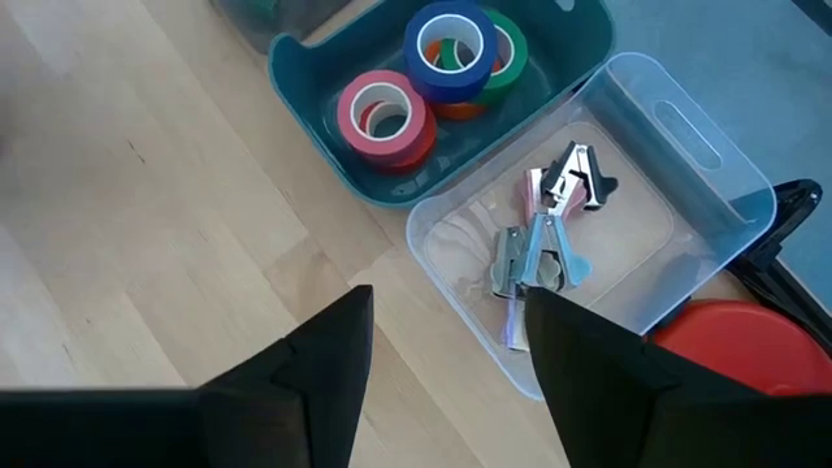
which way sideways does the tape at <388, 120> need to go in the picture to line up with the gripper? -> right
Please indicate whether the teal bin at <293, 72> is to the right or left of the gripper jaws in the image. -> left
